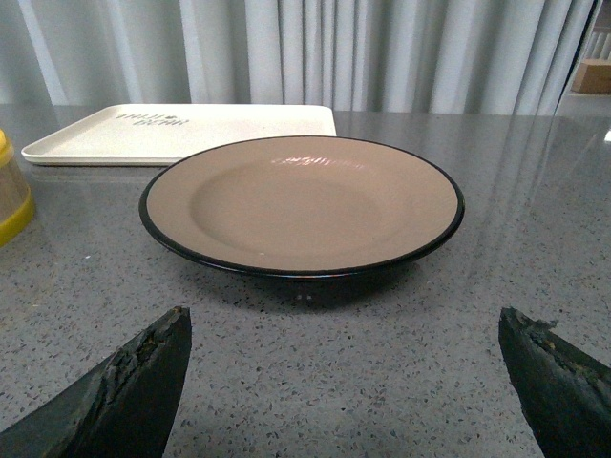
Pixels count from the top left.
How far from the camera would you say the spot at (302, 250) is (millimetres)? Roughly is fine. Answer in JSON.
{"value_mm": 266}
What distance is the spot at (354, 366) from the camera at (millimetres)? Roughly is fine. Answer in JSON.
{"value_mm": 197}
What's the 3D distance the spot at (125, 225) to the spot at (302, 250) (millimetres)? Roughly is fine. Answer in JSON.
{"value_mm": 164}
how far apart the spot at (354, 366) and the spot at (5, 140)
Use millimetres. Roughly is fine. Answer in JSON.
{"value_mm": 332}
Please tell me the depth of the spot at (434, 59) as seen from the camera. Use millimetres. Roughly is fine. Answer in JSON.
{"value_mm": 654}
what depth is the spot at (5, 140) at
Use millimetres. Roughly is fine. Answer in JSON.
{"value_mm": 312}
